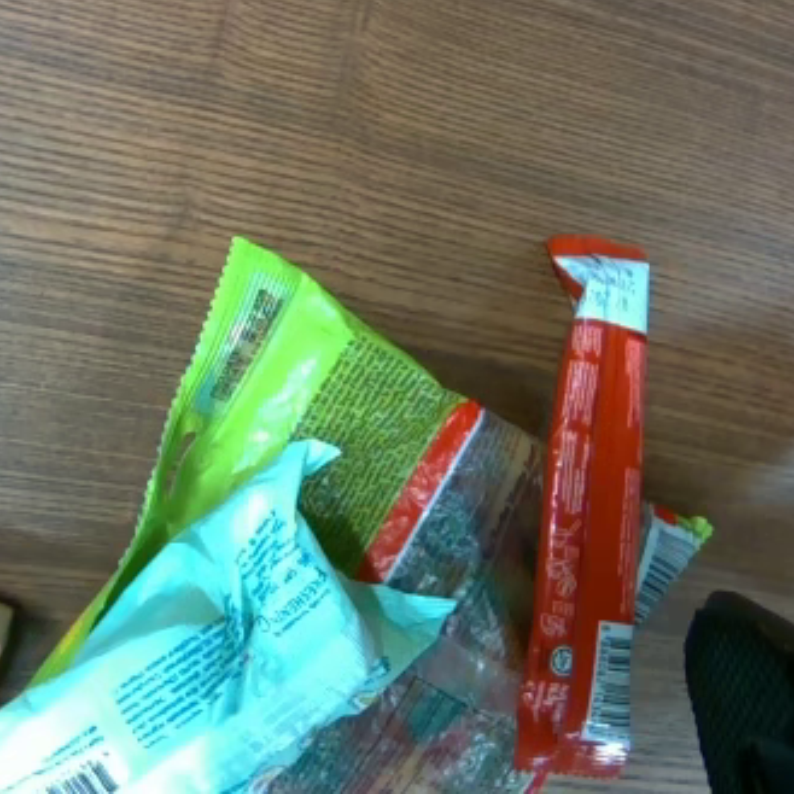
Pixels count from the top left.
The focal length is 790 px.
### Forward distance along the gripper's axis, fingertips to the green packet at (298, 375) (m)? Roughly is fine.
approximately 0.12 meters

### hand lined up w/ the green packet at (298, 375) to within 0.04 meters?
yes

